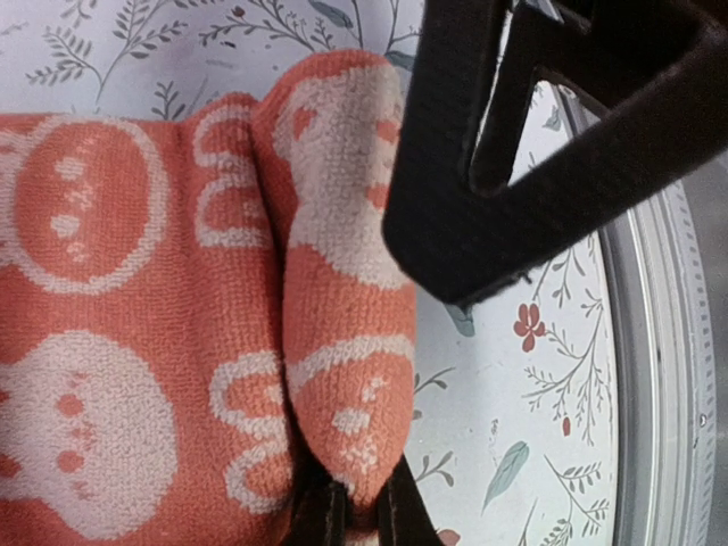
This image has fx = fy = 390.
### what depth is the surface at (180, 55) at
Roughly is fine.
About 11 cm.

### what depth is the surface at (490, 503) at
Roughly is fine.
About 12 cm.

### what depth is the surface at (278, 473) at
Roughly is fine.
About 7 cm.

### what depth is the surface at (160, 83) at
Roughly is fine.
About 11 cm.

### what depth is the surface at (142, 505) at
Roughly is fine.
About 7 cm.

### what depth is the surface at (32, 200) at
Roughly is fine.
About 7 cm.

